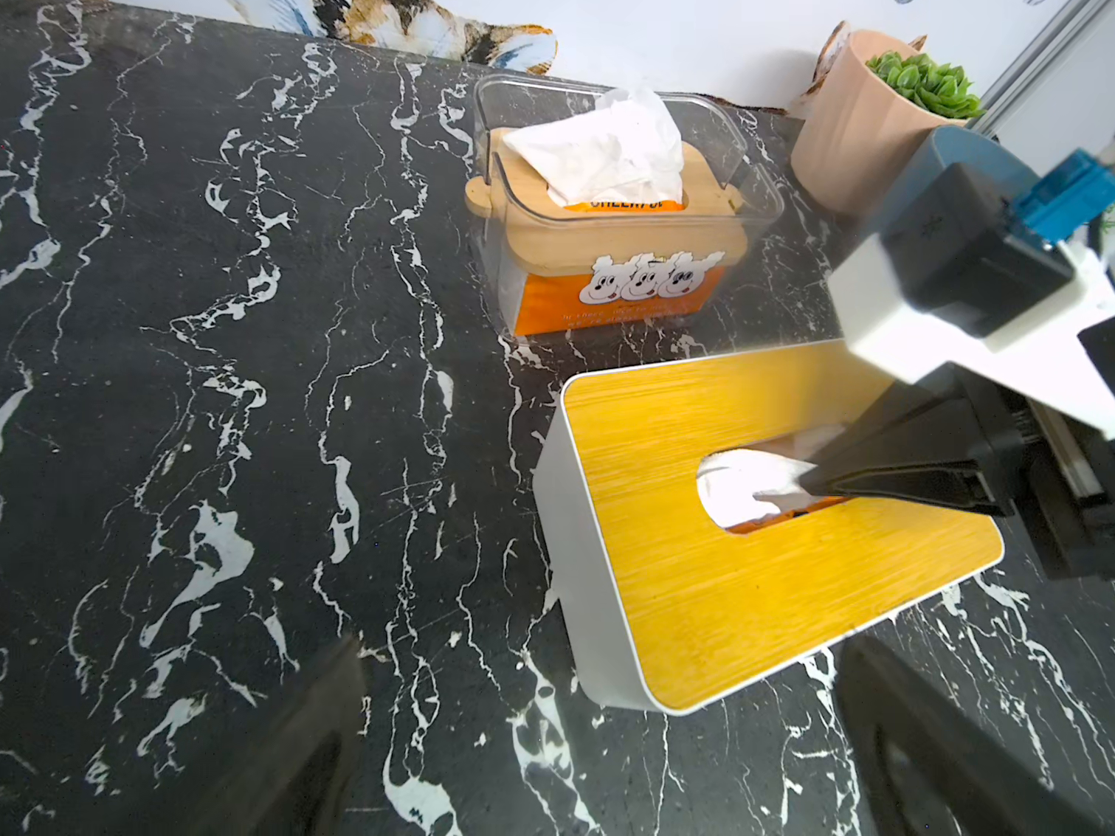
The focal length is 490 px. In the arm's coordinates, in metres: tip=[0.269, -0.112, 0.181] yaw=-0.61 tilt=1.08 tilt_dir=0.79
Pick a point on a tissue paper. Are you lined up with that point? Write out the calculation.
Tissue paper: at (606, 155)
Going straight down, the gripper lands at: (494, 705)
Gap right in the picture ≈ 0.017 m
Gap up in the picture ≈ 0.243 m
Picture right, in the arm's axes = (cos(yaw), sin(yaw)) = (cos(-0.61), sin(-0.61)) = (0.820, -0.573)
Picture up, in the arm's axes = (-sin(yaw), cos(yaw)) = (0.573, 0.820)
Move = gap right × picture right + gap up × picture up = 0.017 × (0.820, -0.573) + 0.243 × (0.573, 0.820) = (0.153, 0.190) m
Target = tip + move = (0.269, -0.112) + (0.153, 0.190) = (0.422, 0.078) m
Distance to move = √(0.153² + 0.190²) = 0.244 m
Lined up (within 0.02 m)? 0.244 ≥ 0.02, so no
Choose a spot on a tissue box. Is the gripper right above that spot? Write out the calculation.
Tissue box: at (576, 266)
Going straight down, the gripper lands at: (494, 705)
Gap right in the picture ≈ 0.011 m
Gap up in the picture ≈ 0.196 m
Picture right, in the arm's axes = (cos(yaw), sin(yaw)) = (cos(-0.61), sin(-0.61)) = (0.820, -0.573)
Picture up, in the arm's axes = (-sin(yaw), cos(yaw)) = (0.573, 0.820)
Move = gap right × picture right + gap up × picture up = 0.011 × (0.820, -0.573) + 0.196 × (0.573, 0.820) = (0.121, 0.154) m
Target = tip + move = (0.269, -0.112) + (0.121, 0.154) = (0.390, 0.042) m
Distance to move = √(0.121² + 0.154²) = 0.196 m
Lined up (within 0.02 m)? 0.196 ≥ 0.02, so no
